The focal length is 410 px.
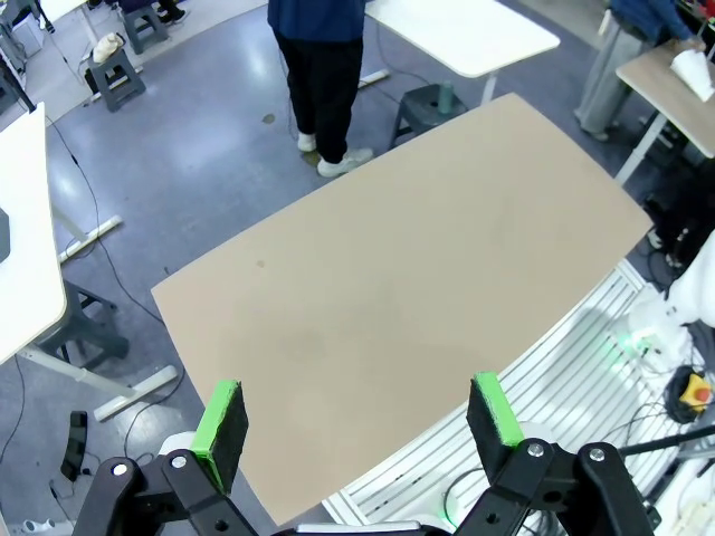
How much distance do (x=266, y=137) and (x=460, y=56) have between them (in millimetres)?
1373

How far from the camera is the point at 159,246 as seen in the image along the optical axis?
198.8 cm

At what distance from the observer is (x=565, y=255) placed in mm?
887

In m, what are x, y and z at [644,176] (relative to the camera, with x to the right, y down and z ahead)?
(1.861, -0.641, 2.096)

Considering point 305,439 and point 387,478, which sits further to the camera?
point 387,478

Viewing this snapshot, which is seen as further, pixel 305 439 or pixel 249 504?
pixel 249 504

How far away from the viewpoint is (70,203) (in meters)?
2.168

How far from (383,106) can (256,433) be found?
2145 millimetres

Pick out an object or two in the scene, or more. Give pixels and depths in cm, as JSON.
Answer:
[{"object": "bare tan table", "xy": [392, 279], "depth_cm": 87.3}]

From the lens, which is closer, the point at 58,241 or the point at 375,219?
the point at 375,219

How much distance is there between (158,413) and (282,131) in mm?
1700

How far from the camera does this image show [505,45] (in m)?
1.289

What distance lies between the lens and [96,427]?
5.136ft

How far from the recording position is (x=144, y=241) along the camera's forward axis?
2.009 m

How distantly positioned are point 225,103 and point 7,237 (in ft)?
5.977

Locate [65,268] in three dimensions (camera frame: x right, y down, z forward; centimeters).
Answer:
(-170.3, -4.6, 195.7)

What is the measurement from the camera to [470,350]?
31.42 inches

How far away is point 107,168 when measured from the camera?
7.476ft
